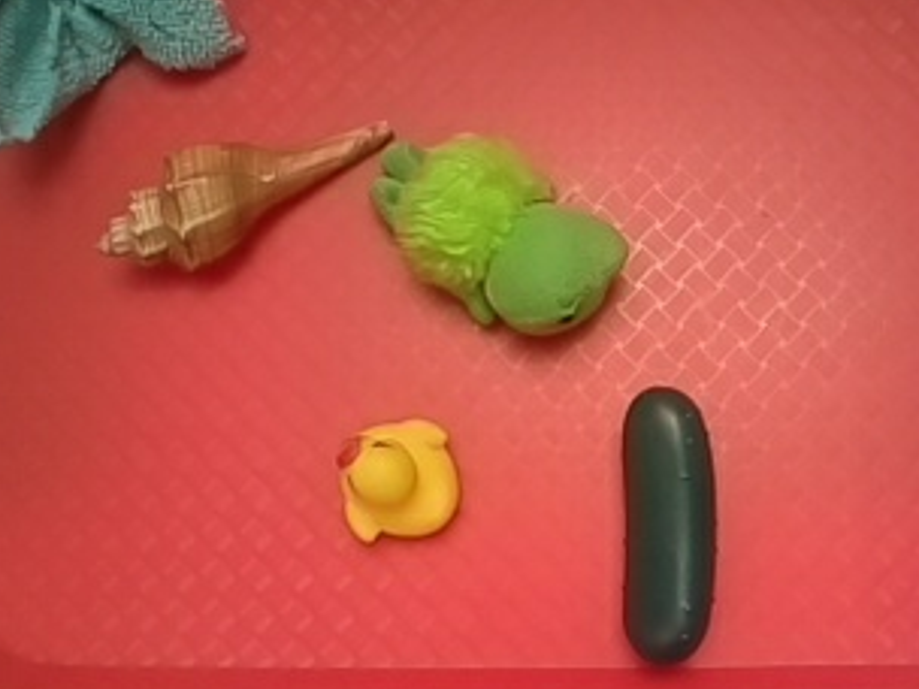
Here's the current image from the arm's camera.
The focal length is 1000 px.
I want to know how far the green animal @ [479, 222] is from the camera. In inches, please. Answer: 10.2 in
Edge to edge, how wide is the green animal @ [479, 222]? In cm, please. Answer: 3.9 cm
